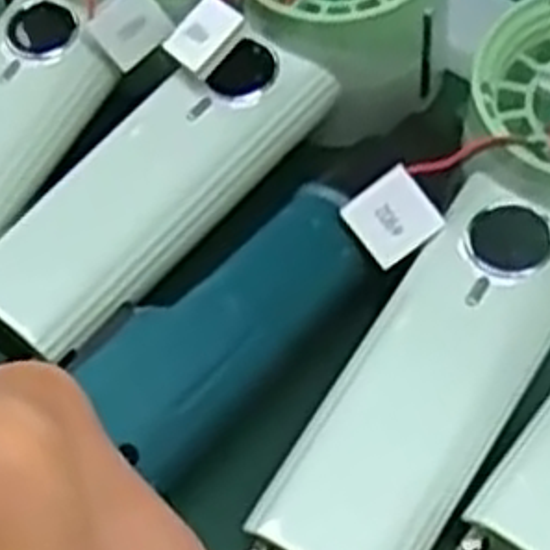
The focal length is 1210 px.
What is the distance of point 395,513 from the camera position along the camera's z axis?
286 millimetres

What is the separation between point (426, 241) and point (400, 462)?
6.4cm

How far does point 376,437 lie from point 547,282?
2.36 inches

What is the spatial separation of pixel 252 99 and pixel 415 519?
0.130 meters

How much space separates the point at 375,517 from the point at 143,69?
0.152m

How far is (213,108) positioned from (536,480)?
0.135 meters

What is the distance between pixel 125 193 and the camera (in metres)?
0.338

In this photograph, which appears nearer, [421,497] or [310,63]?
[421,497]

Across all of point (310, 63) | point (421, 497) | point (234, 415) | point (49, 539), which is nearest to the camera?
point (49, 539)

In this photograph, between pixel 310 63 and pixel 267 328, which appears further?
pixel 310 63

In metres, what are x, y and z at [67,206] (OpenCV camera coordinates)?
(-0.059, -0.019, 0.340)

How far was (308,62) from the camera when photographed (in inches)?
13.82

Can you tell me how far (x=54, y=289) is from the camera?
0.325 metres

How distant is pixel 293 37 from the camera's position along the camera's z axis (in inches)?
13.72

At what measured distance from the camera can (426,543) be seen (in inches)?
11.50

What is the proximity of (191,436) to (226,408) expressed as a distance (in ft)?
0.048

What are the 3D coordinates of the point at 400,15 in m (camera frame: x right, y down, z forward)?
(0.034, -0.071, 0.344)

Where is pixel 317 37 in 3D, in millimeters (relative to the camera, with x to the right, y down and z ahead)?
(11, -65, 343)

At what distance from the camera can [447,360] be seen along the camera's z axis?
30.3 cm

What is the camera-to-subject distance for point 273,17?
0.347 m

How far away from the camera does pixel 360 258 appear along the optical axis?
0.329 metres

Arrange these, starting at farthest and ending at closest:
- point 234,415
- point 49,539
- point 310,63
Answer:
point 310,63
point 234,415
point 49,539
